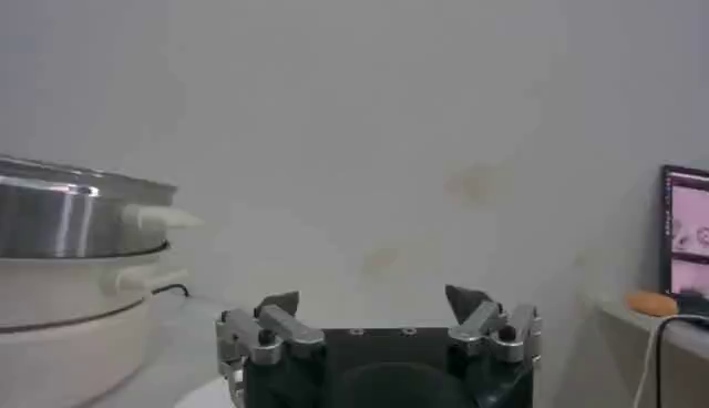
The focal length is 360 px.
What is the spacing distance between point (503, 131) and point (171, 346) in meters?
0.651

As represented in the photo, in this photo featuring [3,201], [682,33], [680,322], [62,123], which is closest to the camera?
[3,201]

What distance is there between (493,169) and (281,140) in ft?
1.354

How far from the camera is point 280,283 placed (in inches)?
28.03

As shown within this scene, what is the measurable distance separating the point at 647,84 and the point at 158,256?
82.8 cm

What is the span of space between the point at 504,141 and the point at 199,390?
24.21 inches

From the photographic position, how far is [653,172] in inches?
25.15

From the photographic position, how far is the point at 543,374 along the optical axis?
0.649m

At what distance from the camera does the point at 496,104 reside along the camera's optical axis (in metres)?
0.672

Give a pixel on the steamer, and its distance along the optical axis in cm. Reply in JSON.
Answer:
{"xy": [67, 216], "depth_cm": 29.9}

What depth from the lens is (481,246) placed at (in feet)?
2.207

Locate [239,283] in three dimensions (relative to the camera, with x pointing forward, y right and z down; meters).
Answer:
(0.719, -0.234, 0.147)

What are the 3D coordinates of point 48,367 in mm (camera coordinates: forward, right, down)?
(306, -265, 135)

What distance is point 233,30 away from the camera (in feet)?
2.417

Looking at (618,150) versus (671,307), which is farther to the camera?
(618,150)

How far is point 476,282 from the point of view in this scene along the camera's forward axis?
671 millimetres

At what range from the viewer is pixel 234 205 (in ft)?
2.389

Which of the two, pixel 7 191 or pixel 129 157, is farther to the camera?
pixel 129 157
